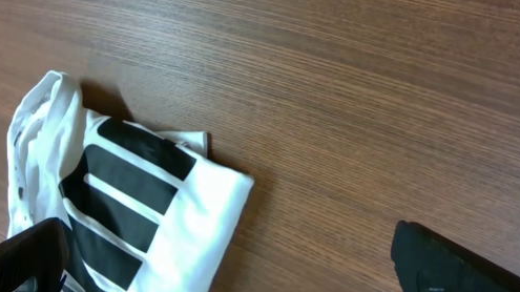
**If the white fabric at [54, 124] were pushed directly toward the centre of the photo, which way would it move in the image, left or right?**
Right.

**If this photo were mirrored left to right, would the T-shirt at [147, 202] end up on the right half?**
Yes.

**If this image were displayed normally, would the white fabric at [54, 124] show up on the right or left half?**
Left.

